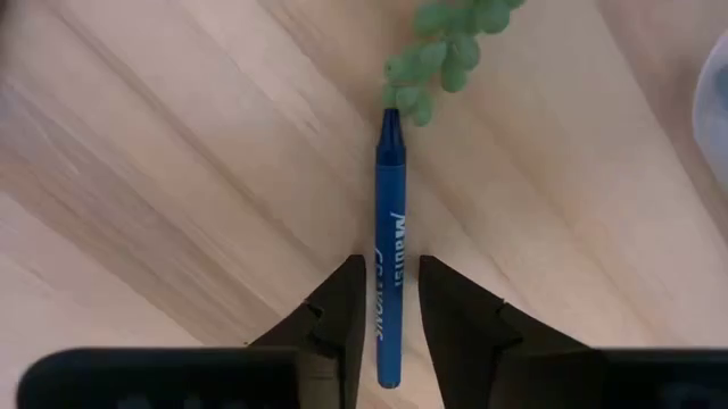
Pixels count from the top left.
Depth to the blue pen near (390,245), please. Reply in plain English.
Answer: The blue pen near (390,245) is at a depth of 9.6 cm.
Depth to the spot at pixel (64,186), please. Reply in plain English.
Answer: The spot at pixel (64,186) is at a depth of 9.5 cm.
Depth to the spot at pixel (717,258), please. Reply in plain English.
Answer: The spot at pixel (717,258) is at a depth of 10.6 cm.
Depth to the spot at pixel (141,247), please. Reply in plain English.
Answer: The spot at pixel (141,247) is at a depth of 10.2 cm.
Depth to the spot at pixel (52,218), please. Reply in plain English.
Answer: The spot at pixel (52,218) is at a depth of 9.9 cm.
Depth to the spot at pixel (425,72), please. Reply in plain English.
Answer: The spot at pixel (425,72) is at a depth of 8.2 cm.
